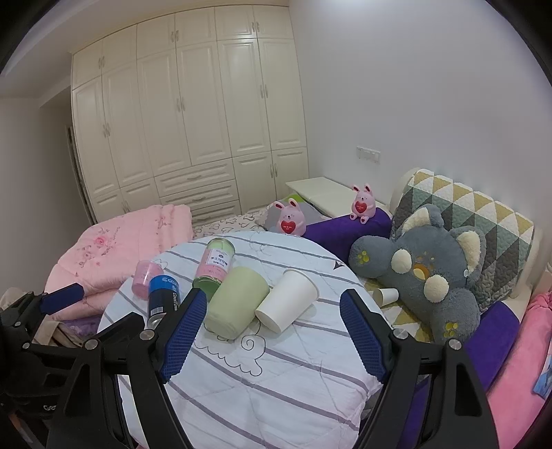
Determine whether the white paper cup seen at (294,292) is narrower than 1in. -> no
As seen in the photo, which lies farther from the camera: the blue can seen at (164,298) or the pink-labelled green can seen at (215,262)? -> The pink-labelled green can is the farther one.
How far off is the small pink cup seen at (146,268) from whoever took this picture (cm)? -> Close to 39.9cm.
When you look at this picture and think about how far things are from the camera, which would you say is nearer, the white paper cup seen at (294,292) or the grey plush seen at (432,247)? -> The white paper cup is nearer.
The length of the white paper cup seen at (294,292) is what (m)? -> 0.099m or so.
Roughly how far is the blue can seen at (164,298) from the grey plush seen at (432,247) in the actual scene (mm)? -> Estimated: 779mm.
